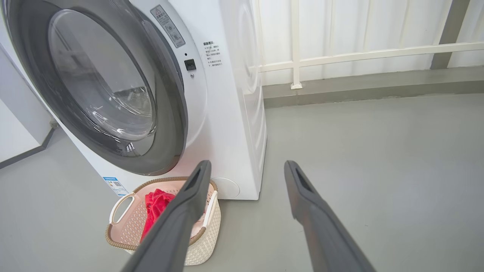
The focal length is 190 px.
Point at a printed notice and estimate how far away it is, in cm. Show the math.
Location: (212, 49)
Opposite edges: (210, 41), (214, 66)
Apparent size = sqrt((214 - 210)^2 + (66 - 41)^2) = 25 px
Actual size ≈ 4.8 cm
Depth = focal length * actual size / apparent size = 190 * 4.8 / 25 = 36.5 cm
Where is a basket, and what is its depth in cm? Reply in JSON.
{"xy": [125, 229], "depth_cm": 52.1}
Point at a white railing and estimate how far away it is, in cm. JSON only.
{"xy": [296, 63], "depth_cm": 116.4}
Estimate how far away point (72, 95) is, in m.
0.499
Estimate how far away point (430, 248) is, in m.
0.409
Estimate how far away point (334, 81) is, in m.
1.257
